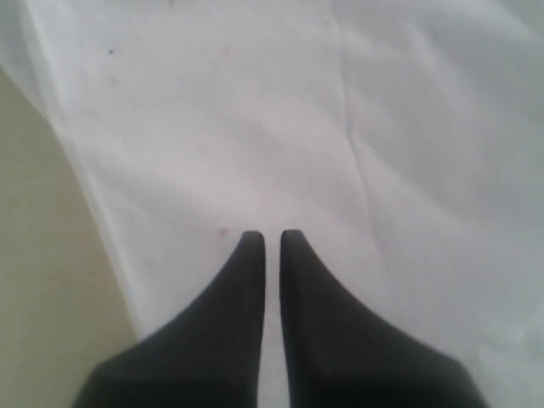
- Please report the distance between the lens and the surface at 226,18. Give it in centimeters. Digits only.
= 16.2
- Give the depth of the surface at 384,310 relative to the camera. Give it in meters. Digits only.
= 0.190
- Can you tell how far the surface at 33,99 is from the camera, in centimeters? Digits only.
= 15.9
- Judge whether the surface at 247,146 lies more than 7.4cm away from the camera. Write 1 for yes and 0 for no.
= 1
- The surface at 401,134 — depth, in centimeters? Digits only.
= 17.7
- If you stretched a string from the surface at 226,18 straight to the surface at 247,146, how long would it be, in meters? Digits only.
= 0.050
